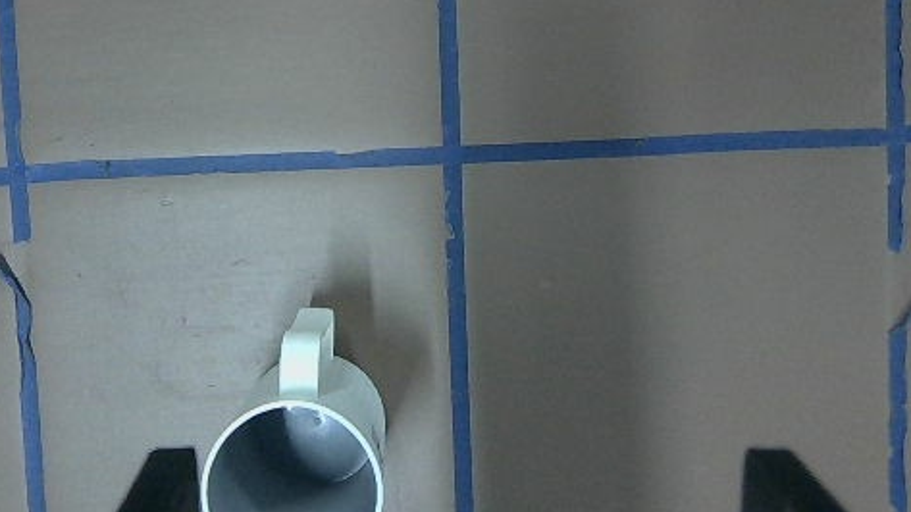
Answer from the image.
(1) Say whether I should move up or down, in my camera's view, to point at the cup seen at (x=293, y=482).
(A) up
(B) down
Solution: B
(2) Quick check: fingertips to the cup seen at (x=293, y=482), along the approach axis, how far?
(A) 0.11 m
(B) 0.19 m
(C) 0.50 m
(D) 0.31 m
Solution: D
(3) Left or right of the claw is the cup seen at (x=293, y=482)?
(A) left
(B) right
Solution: A
